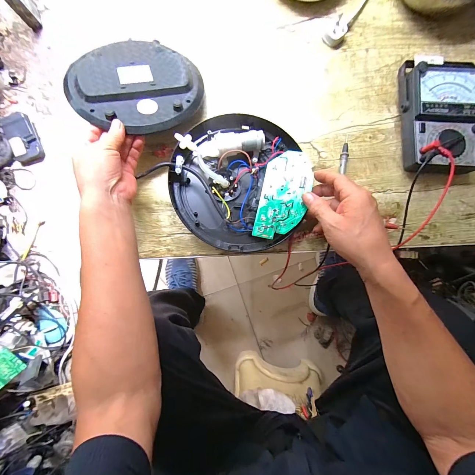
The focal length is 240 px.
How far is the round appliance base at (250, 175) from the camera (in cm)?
37.7
